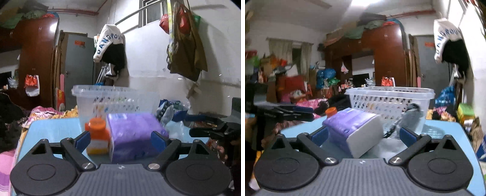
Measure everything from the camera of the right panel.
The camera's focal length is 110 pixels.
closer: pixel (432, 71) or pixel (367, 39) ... pixel (432, 71)
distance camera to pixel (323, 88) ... 3.20 metres
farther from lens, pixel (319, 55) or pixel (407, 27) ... pixel (319, 55)
